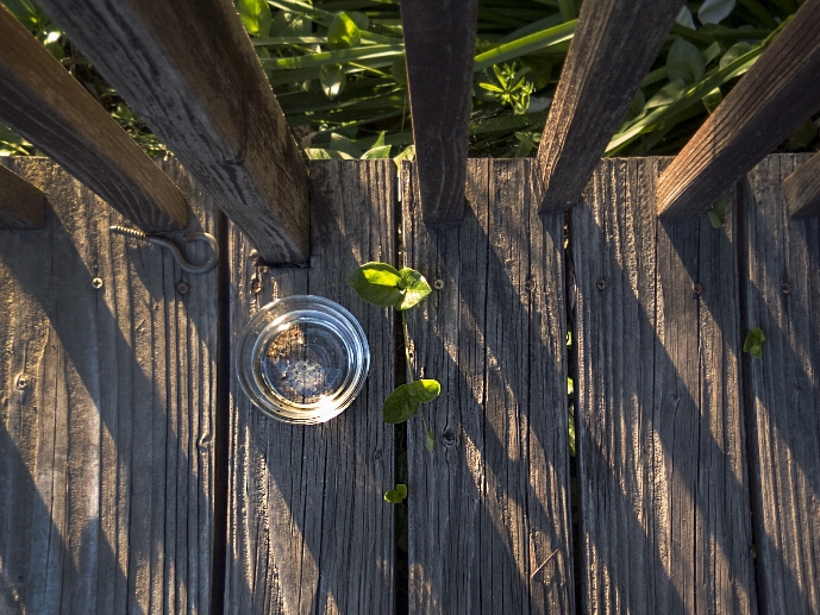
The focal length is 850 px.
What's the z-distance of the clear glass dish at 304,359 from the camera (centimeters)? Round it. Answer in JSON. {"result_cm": 68}
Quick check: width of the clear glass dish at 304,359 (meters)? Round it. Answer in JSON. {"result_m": 0.10}
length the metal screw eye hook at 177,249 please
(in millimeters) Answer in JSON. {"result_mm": 91}
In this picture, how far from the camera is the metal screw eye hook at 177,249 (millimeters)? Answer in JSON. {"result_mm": 679}
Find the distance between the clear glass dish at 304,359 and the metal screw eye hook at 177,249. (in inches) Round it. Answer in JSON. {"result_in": 5}
